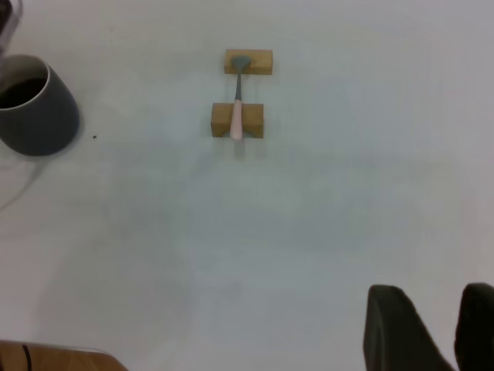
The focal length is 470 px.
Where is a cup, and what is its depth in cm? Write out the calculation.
Position in the image: (35, 116)
Edge pixels: (40, 59), (40, 155)
Apparent span = 155 − 59 = 96 px
Real span ≈ 10.7 cm
Depth = focal length × real span / apparent span = 470 × 10.7 / 96 = 52.4 cm
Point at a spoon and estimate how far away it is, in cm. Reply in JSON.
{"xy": [238, 104], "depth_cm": 54.4}
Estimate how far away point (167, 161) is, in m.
0.54
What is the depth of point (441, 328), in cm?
44.6
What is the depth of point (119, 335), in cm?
45.0
